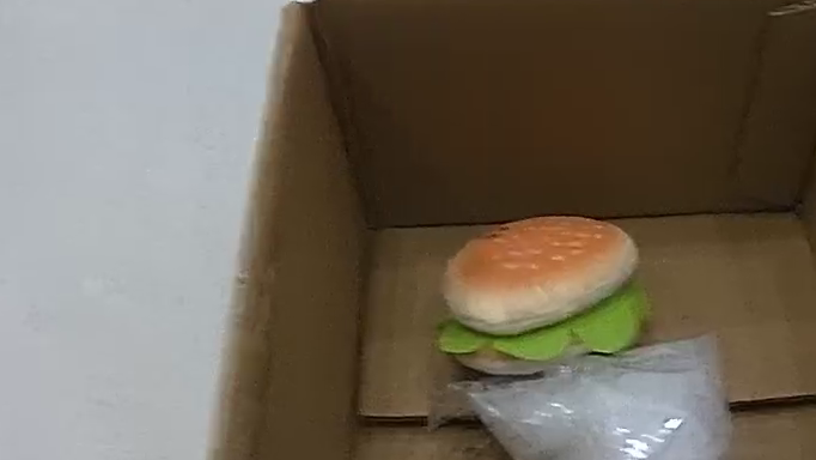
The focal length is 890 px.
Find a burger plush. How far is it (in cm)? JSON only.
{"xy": [534, 294], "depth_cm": 20.6}
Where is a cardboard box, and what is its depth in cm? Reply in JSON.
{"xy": [760, 126], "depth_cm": 22.2}
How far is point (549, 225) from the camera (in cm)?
22.7
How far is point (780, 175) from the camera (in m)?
0.236
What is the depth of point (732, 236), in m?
0.247
